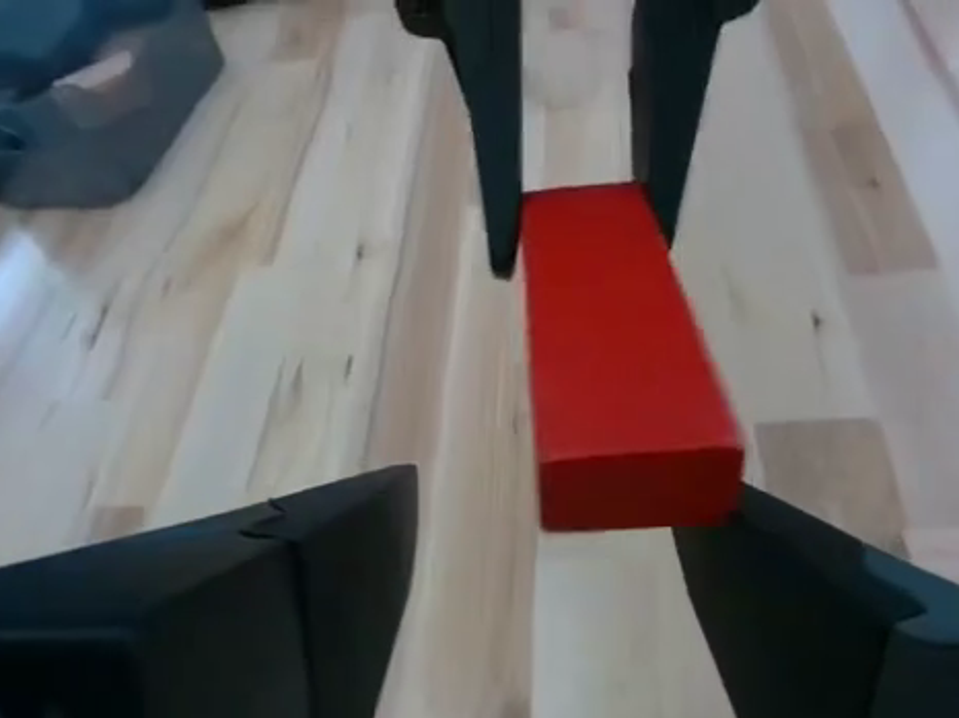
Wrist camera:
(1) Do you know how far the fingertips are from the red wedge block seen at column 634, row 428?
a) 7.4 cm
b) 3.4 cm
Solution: b) 3.4 cm
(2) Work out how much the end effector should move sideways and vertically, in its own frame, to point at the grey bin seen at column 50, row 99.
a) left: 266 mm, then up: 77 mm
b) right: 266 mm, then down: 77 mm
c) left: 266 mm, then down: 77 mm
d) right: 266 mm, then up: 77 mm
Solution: a) left: 266 mm, then up: 77 mm
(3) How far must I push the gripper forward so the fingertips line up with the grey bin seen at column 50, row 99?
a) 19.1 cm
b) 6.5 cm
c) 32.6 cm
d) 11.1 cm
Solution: c) 32.6 cm
